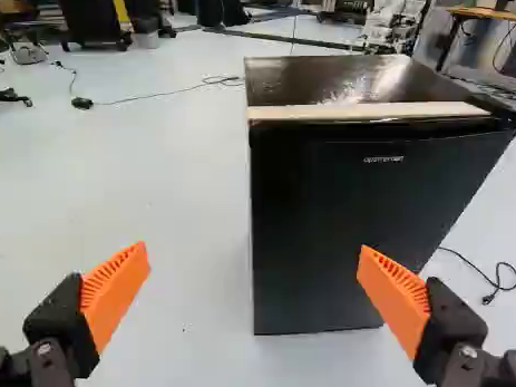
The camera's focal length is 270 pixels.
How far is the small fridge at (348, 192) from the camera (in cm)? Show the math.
Physical size ≈ 45.5 cm
Edge pixels: (249, 196), (478, 189)
Apparent size = sqrt((478 - 249)^2 + (196 - 189)^2) = 229 px
Distance from the camera = focal length * physical size / apparent size = 270 * 45.5 / 229 = 53.6 cm
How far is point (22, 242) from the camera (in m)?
1.188
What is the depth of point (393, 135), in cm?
44.0
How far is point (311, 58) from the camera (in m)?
0.724
